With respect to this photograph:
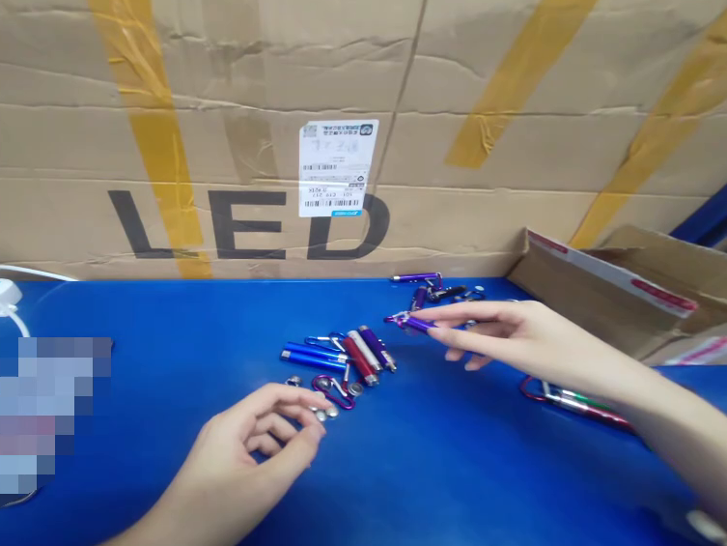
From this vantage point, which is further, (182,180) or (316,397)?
(182,180)

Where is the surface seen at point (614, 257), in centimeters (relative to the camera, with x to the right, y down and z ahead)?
(32.1, -2.8, 50.7)

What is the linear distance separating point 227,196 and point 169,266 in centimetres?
16.1

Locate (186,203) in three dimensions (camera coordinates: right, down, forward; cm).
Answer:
(-20.4, -10.8, 31.6)

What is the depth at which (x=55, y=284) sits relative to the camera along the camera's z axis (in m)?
0.339

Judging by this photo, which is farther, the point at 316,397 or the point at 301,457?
the point at 316,397

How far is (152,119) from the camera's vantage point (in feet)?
0.805

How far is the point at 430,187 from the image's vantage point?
0.381 metres

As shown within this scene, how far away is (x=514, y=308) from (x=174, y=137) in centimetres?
35.4

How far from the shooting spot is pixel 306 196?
0.346m

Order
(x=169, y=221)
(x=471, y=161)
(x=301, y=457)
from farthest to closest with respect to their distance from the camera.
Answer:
(x=471, y=161), (x=169, y=221), (x=301, y=457)

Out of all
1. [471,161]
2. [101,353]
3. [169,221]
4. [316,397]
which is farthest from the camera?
[471,161]

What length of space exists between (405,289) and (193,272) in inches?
12.17

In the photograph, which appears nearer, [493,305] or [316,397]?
[316,397]

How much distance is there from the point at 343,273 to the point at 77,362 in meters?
0.339

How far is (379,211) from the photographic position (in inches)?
15.22

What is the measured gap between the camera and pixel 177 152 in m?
0.273

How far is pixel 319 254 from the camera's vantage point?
415 millimetres

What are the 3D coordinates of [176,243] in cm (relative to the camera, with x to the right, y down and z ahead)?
(-24.0, -5.2, 34.9)

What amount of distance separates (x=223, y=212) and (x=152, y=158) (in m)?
0.101

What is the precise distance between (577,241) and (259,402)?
50.2 cm

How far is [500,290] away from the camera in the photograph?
0.492m

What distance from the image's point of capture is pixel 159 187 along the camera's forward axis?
0.295 metres
